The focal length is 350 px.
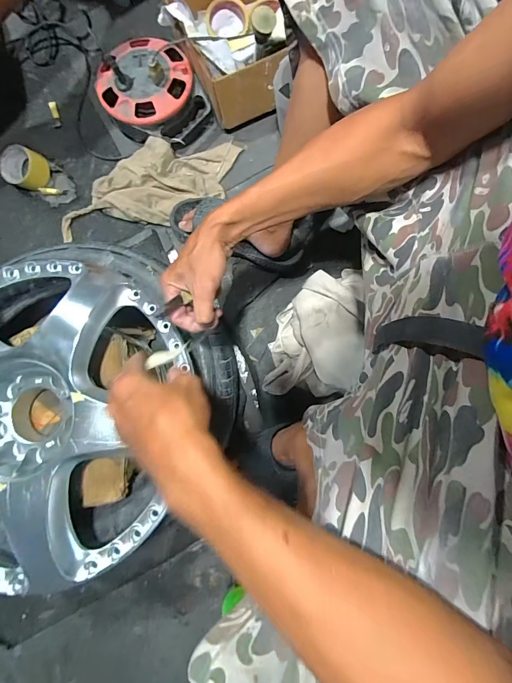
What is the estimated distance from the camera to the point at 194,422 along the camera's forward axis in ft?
0.86

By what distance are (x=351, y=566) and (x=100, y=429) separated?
0.35m

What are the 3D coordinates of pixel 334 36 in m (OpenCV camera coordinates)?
(0.089, -0.345, 0.370)

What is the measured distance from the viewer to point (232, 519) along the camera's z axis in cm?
22.1

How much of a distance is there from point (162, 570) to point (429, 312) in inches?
27.48

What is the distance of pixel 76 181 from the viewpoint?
0.80 meters

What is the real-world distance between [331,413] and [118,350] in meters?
0.34

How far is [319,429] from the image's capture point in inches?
15.42

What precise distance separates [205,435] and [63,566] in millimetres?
369

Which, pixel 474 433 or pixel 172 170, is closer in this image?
pixel 474 433

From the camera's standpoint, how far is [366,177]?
0.35 meters

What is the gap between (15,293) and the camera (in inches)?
24.18

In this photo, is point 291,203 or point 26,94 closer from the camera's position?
point 291,203

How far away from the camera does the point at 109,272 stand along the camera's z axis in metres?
0.59

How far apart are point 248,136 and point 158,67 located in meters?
0.22

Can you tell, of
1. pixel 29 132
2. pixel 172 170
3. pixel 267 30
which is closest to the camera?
pixel 267 30

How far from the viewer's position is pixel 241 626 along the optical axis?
308 millimetres

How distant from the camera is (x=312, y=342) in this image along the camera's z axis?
2.039 ft

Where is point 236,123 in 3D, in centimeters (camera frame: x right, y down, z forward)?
(-4.3, -48.9, 75.5)

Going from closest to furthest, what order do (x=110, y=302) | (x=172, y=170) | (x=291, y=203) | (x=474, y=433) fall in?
(x=474, y=433) < (x=291, y=203) < (x=110, y=302) < (x=172, y=170)

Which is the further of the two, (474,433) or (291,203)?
(291,203)

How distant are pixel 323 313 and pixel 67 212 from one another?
62.5 cm

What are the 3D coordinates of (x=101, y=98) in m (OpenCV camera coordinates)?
(-0.329, -0.523, 0.731)
